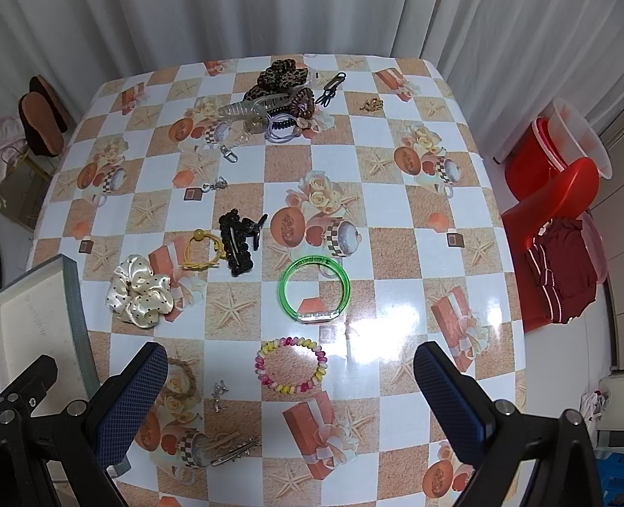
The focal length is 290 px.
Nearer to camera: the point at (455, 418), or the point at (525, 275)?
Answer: point at (455, 418)
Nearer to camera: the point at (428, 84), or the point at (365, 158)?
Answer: point at (365, 158)
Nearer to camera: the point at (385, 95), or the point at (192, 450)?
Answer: point at (192, 450)
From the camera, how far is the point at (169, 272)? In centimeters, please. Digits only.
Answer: 32.4
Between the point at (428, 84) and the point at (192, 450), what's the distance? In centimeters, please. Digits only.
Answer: 69.2
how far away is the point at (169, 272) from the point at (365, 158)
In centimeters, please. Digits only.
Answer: 30.4
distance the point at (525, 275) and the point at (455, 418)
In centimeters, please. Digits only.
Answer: 84.6
